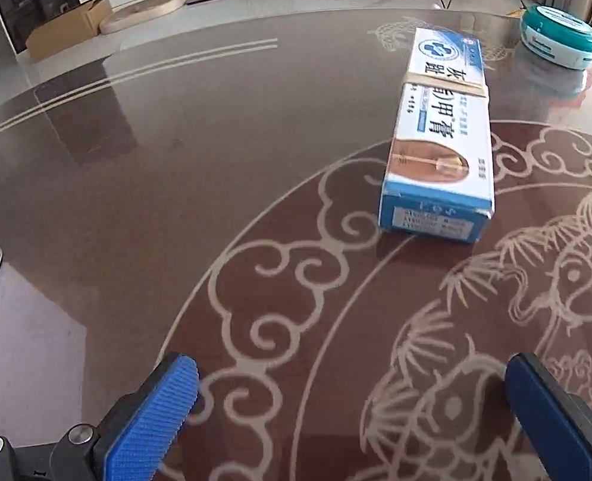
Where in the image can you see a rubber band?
(445, 84)

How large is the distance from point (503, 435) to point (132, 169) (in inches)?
8.08

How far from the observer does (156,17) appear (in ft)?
6.184

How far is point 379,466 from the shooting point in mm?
92

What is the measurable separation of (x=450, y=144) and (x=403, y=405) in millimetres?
98

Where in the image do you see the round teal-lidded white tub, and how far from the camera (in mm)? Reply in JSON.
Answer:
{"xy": [559, 38], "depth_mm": 197}

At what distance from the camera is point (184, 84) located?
23.0 centimetres

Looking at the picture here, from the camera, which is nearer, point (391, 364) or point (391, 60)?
point (391, 364)

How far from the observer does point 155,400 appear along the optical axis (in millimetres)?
85

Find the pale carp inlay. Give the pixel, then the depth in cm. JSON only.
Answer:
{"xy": [132, 172], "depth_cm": 18.1}

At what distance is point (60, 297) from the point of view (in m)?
0.142

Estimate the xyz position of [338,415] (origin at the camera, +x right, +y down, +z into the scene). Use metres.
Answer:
(0.012, 0.054, 0.103)

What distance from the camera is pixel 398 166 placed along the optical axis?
126 millimetres

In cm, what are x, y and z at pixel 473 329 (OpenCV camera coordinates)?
(6.0, 3.1, 11.2)

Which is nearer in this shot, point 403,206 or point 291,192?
point 403,206

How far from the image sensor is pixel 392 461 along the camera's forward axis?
0.092 meters

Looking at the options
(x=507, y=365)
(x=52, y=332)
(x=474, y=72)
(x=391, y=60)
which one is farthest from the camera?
(x=391, y=60)

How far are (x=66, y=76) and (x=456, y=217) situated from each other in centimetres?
38.4

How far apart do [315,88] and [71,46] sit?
271.3 centimetres

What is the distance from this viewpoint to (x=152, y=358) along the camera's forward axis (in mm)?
121
